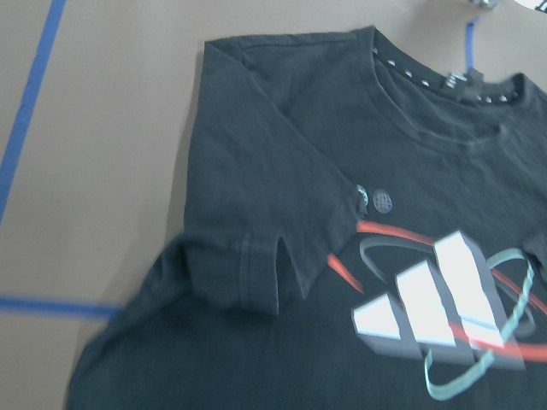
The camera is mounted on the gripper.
**Question:** distance the folded sleeves at (x=248, y=255) and point (x=157, y=115)
Report lengths in millimeters. Return JSON.
**Answer:** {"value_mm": 136}

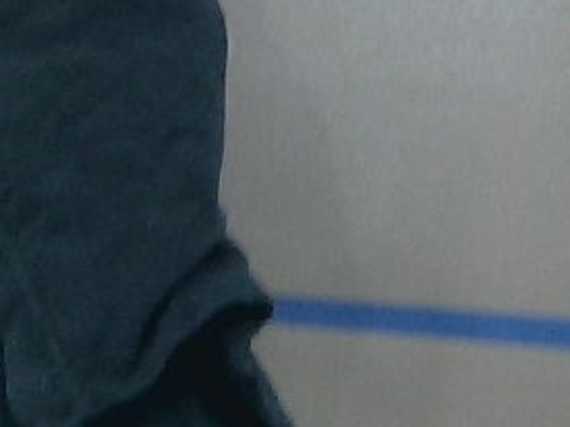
**Question:** distance the folded sleeves at (x=57, y=150) and point (x=57, y=40)
Report lengths in millimeters. Return JSON.
**Answer:** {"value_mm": 38}

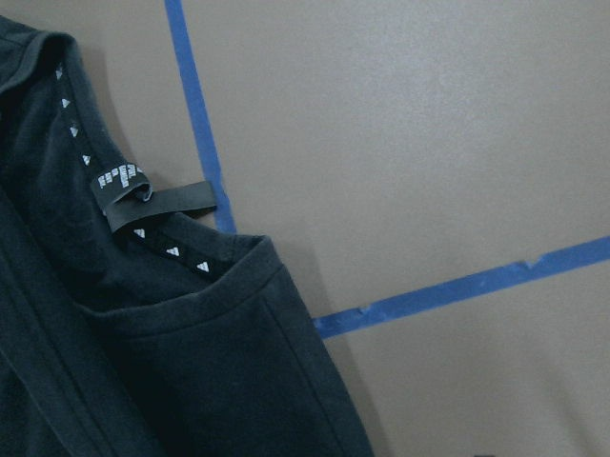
**Question:** distance the neckline label at (x=125, y=181) and point (x=455, y=362)
Report lengths in millimeters. Return JSON.
**Answer:** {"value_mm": 180}

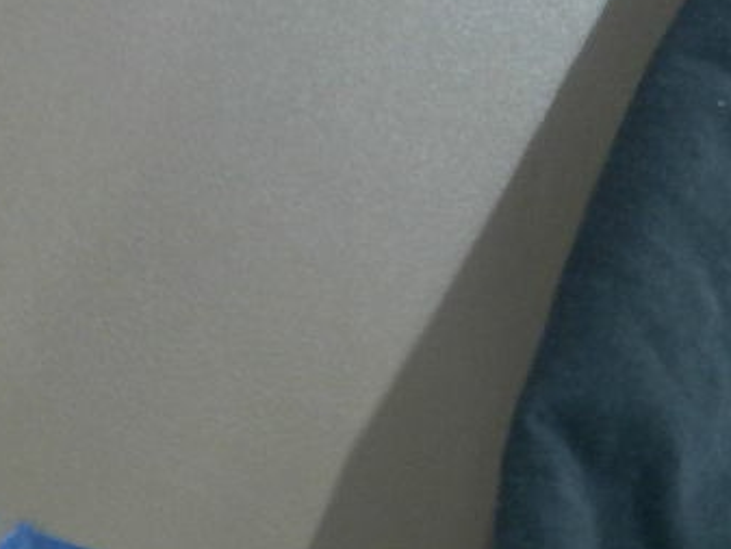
**Question:** distance point (x=252, y=122) and point (x=612, y=135)
Report lengths in millimeters. Return JSON.
**Answer:** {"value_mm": 65}

